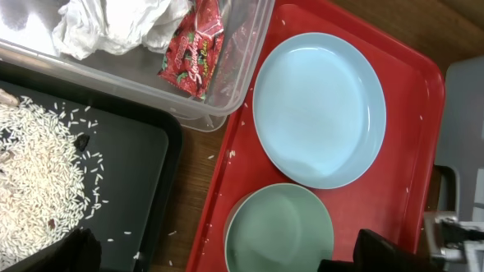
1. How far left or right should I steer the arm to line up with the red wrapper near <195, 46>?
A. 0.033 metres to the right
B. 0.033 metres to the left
B
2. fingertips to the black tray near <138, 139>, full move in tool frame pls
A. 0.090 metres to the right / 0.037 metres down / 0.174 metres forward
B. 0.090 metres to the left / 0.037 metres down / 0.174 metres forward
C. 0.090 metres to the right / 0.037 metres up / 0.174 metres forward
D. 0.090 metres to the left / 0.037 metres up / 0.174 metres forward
B
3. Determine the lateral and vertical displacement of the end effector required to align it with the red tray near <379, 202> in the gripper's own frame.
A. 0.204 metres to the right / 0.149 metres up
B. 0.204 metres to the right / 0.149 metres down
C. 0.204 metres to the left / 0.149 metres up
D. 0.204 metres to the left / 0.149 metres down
B
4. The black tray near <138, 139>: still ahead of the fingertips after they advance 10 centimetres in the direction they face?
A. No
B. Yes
B
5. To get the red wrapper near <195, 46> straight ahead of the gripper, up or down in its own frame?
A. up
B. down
A
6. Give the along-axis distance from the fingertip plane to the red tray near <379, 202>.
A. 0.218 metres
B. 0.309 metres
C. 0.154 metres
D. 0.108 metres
A
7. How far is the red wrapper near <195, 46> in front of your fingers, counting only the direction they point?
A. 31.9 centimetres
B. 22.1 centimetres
B
